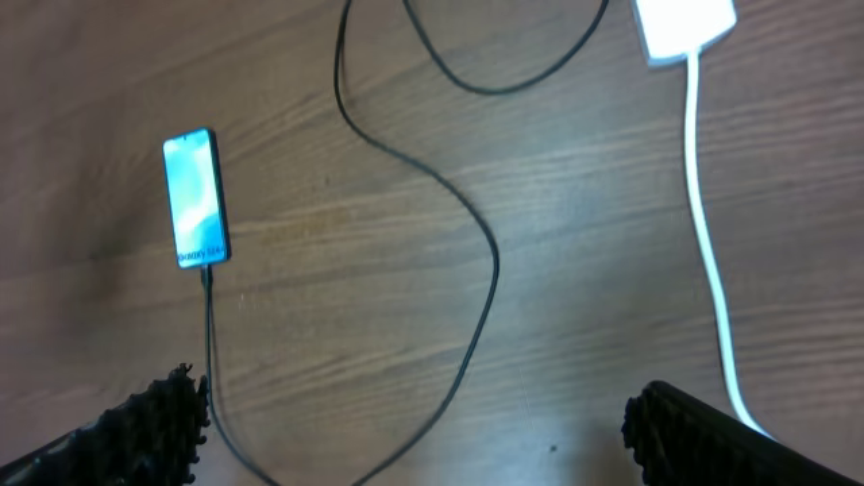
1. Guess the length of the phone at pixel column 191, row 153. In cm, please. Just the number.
15.7
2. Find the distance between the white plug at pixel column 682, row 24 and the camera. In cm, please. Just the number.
34.2
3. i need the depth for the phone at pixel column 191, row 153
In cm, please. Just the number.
51.5
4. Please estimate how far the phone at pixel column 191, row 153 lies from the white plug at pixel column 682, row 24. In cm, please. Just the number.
51.5
